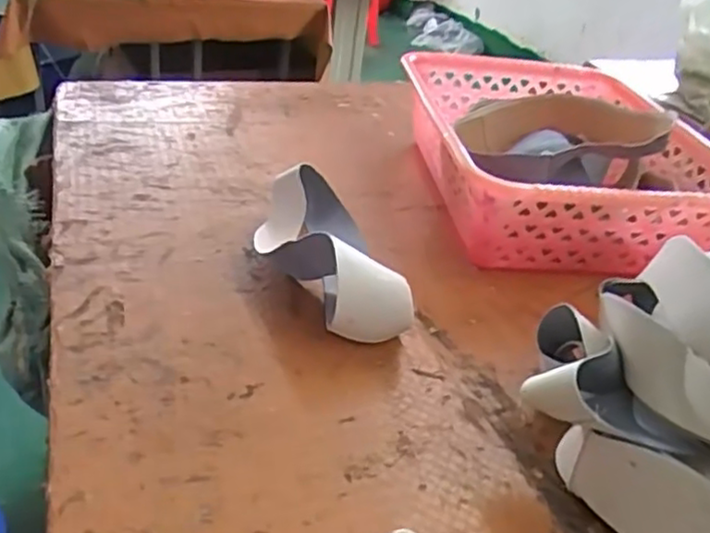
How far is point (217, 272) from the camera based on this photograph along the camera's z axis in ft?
2.199

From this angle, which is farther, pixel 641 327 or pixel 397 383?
pixel 397 383

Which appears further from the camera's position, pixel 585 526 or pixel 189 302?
pixel 189 302

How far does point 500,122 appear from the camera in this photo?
0.819m

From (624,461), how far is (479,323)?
0.219 meters

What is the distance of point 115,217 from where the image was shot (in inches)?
28.51

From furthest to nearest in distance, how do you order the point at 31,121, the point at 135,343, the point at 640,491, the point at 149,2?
the point at 149,2 → the point at 31,121 → the point at 135,343 → the point at 640,491

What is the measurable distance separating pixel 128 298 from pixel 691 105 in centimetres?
87.6

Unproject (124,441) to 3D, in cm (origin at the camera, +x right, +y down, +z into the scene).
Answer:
(-16.3, 12.3, 48.6)

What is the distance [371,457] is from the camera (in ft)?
1.649

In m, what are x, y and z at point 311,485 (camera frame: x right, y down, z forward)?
(-0.030, 0.149, 0.476)

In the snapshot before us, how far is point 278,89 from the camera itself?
3.573ft

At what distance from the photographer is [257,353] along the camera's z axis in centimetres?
58.0

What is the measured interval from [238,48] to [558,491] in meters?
1.494

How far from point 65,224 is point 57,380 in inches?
8.96

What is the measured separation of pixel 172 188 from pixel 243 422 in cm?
37.0

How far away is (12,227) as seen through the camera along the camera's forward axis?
2.449 ft

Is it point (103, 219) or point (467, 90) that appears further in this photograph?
point (467, 90)

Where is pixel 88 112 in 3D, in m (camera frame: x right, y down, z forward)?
(-0.363, -0.209, 0.933)

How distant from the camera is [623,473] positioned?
456 millimetres

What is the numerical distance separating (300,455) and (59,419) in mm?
176

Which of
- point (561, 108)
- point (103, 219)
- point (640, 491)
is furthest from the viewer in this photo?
point (561, 108)

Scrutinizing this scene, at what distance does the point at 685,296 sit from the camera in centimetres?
50.4
